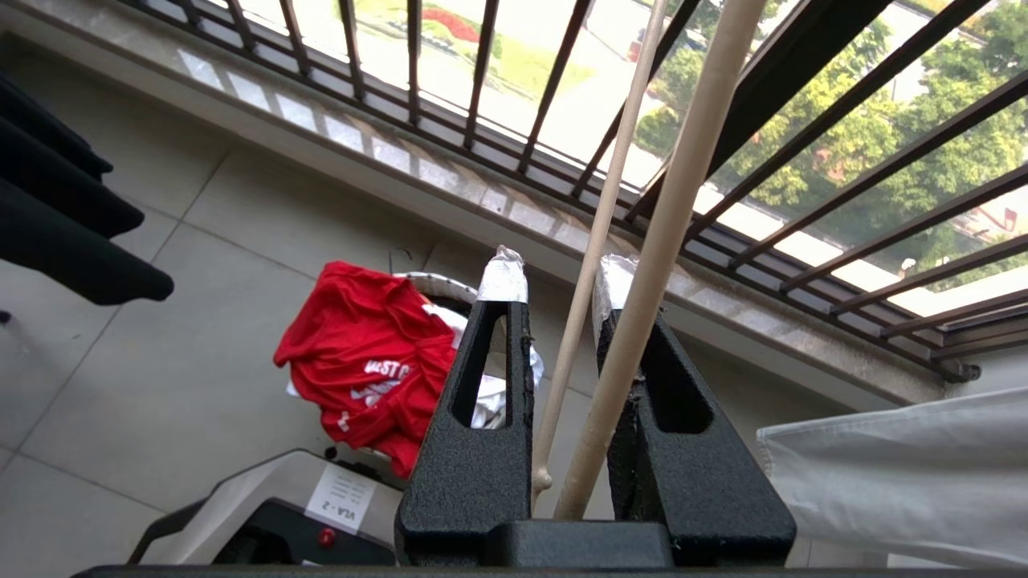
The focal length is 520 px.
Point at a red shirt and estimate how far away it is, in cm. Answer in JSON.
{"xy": [365, 362], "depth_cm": 92.8}
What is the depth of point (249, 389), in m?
1.248
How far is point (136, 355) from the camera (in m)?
1.229
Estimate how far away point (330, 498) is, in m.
0.974
